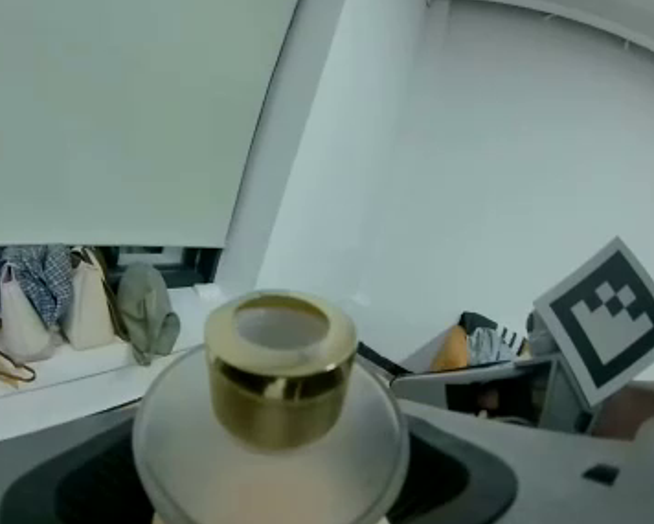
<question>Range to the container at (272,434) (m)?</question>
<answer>0.066 meters.</answer>
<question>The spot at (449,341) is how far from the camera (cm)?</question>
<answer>142.3 centimeters.</answer>
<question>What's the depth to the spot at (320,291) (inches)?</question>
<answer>64.5 inches.</answer>
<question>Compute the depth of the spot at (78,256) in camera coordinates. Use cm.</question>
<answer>57.1 centimeters.</answer>
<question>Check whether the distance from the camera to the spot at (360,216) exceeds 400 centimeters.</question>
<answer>No.</answer>
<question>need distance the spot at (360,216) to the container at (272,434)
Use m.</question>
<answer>1.735 meters.</answer>
